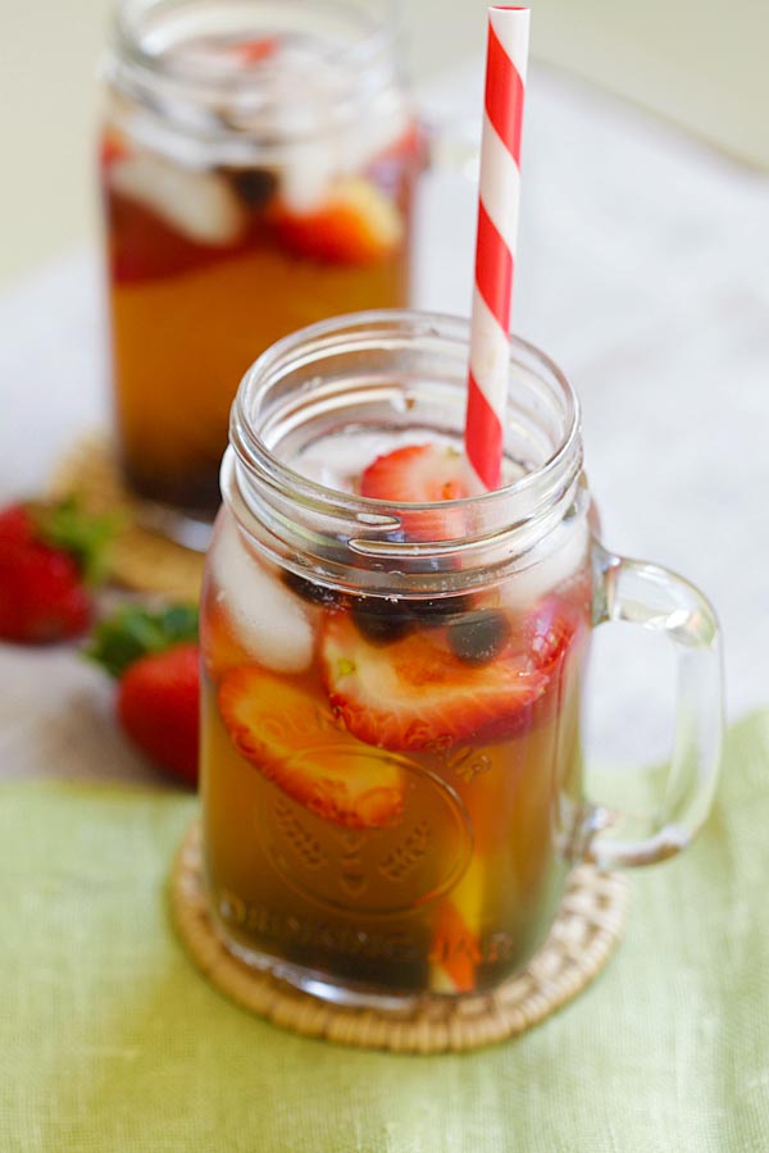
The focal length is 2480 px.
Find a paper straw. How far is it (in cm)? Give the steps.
Position in the image: (490, 400)
Edges: (459, 992), (505, 8)
Size in pixels = √((505 − 459)² + (992 − 8)²) = 985 px
True size ≈ 18.7 cm
Depth = focal length × true size / size in pixels = 2480 × 18.7 / 985 = 47.1 cm
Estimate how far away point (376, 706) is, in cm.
47.7
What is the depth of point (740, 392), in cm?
72.1
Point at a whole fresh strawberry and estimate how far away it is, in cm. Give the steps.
Position in the image: (155, 682)
Edges: (135, 605), (182, 779)
Size in pixels = √((182 − 135)² + (779 − 605)²) = 180 px
True size ≈ 4.3 cm
Depth = focal length × true size / size in pixels = 2480 × 4.3 / 180 = 59.2 cm
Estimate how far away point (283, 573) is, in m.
0.48
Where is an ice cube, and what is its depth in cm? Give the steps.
Position in the image: (260, 606)
Edges: (217, 536), (300, 671)
Size in pixels = √((300 − 217)² + (671 − 536)²) = 158 px
True size ≈ 3.1 cm
Depth = focal length × true size / size in pixels = 2480 × 3.1 / 158 = 48.7 cm
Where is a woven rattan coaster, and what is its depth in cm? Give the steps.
Position in the image: (426, 1019)
Edges: (195, 961), (595, 973)
Size in pixels = √((595 − 195)² + (973 − 961)²) = 400 px
True size ≈ 8.6 cm
Depth = focal length × true size / size in pixels = 2480 × 8.6 / 400 = 53.3 cm
